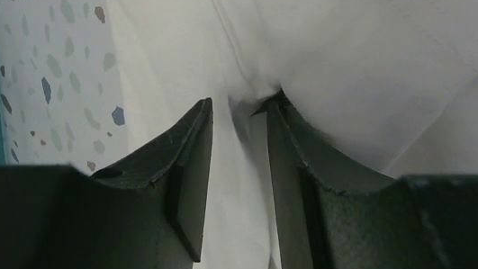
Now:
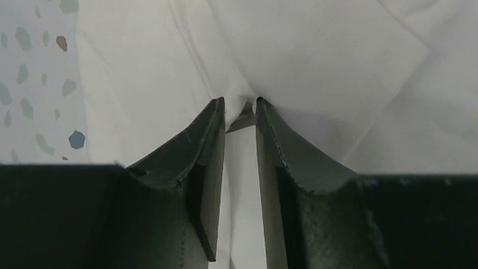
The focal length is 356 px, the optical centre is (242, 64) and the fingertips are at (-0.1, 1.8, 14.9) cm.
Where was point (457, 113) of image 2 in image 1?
out of view
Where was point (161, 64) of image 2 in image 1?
[194, 33]
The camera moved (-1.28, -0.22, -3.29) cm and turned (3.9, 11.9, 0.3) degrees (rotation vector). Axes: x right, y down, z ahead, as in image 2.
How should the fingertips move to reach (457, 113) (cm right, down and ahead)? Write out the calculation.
Match in image 1: out of view, so can't triangulate
Estimated depth: about 14.5 cm
Right of the camera = (x - centre x) * depth / focal length = (457 - 242) * 14.5 / 356 = 8.8 cm
Down from the camera = (y - centre y) * depth / focal length = (113 - 64) * 14.5 / 356 = 2.0 cm
Offset = (right, down, depth) - fingertips = (8.8, 2.0, 14.5) - (-0.1, 1.8, 14.9) = (8.9, 0.2, -0.4) cm
Between the fingers? no
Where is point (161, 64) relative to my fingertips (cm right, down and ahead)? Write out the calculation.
Match in image 1: (194, 33)
Lens distortion: small
With the camera's turn undone = (194, 33) rotated by (-3.9, -11.9, -0.3) degrees = (116, 57)
Disparity in x = 116 - 161 = -45 px
Pixels from centre = 116 - 242 = -126 px
Depth = (focal length * move right - pixels from centre * move ahead) / disparity = (356 * (-1.28) - (-126) * (-3.29)) / (-45) = (-455.68 - 414.54) / (-45) = -870.22 / (-45) = 19.3 cm
Right of the camera = (x - centre x) * depth / focal length = (161 - 242) * 19.3 / 356 = -4.4 cm
Down from the camera = (y - centre y) * depth / focal length = (64 - 64) * 19.3 / 356 = 0.0 cm
Offset = (right, down, depth) - fingertips = (-4.4, 0.0, 19.3) - (-0.1, 1.8, 14.9) = (-4.3, -1.8, 4.4) cm
Between the fingers? no
